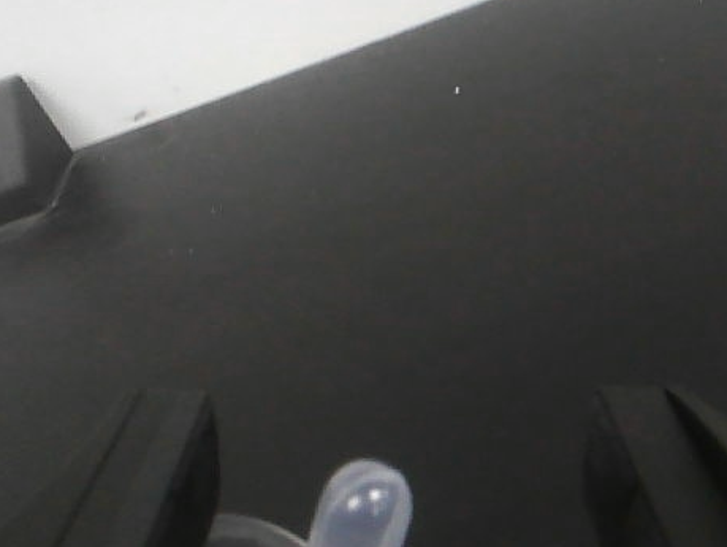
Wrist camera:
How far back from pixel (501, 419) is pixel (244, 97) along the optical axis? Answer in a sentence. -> The gap is 0.307 m.
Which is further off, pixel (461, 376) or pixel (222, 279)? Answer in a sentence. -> That's pixel (222, 279).
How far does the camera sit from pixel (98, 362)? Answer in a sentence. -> Pixel (98, 362) sits about 0.383 m away.
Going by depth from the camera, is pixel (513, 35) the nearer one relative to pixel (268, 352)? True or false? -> false
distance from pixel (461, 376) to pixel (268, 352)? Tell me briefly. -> Best guess: 0.094 m.
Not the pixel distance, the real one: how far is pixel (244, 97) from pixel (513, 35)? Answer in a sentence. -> It comes to 0.202 m.
